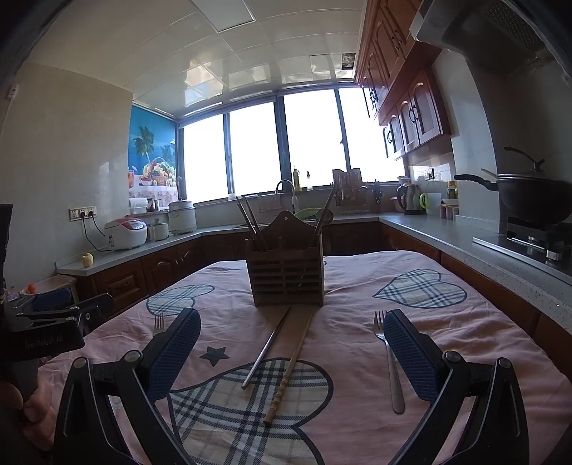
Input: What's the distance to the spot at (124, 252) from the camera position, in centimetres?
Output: 110.0
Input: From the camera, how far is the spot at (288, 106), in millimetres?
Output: 2156
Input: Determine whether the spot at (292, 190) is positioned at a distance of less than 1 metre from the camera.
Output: no
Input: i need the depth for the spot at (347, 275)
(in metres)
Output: 0.553
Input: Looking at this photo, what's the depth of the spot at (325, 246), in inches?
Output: 63.7
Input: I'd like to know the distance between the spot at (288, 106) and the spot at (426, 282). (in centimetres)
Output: 243.2
